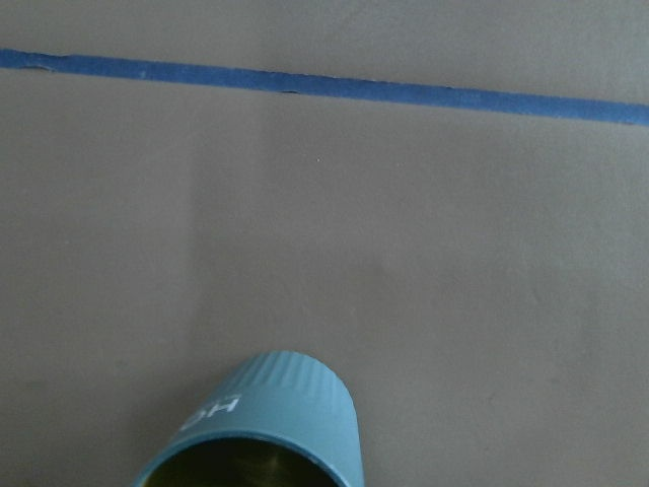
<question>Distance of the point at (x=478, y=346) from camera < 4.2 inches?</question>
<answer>Nope.</answer>
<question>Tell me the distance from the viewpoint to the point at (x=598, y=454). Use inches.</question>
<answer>Its depth is about 9.6 inches.</answer>
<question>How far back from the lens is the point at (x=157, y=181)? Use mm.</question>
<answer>Maybe 244 millimetres.</answer>
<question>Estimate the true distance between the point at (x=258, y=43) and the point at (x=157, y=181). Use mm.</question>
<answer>My estimate is 88 millimetres.</answer>
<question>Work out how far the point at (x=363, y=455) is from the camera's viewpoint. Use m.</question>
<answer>The point at (x=363, y=455) sits about 0.248 metres away.</answer>
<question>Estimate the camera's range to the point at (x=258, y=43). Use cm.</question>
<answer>Roughly 23.9 centimetres.</answer>
